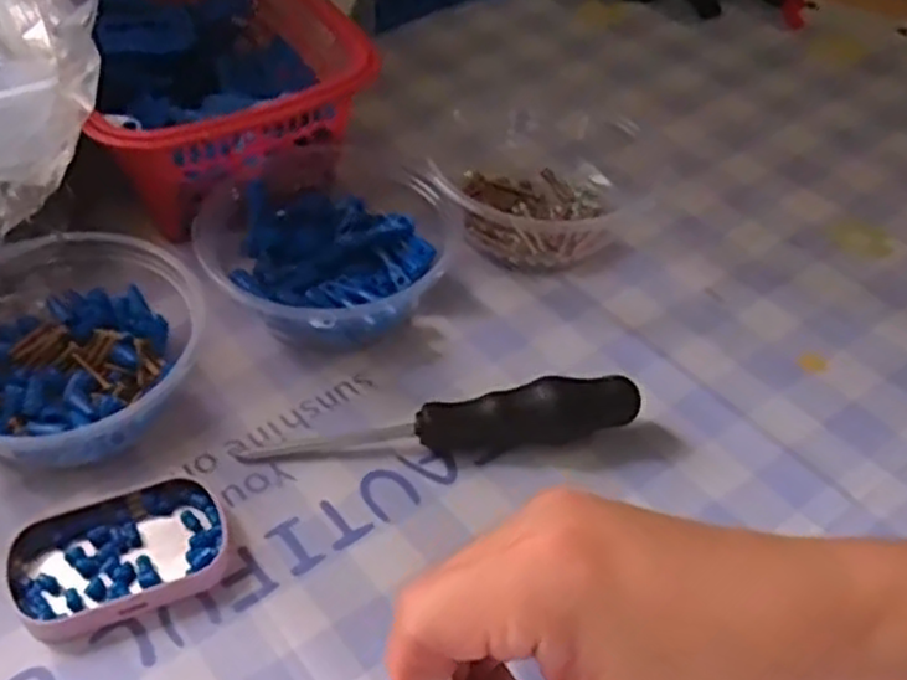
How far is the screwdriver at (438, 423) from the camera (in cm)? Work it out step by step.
Opposite edges: (238, 460), (638, 387)
Real span parallel to the image plane ≈ 16.2 cm
Span in pixels = √((638 - 238)² + (460 - 387)²) = 407 px
Focal length ≈ 900 px
Depth = focal length × real span / span in pixels = 900 × 16.2 / 407 = 35.8 cm
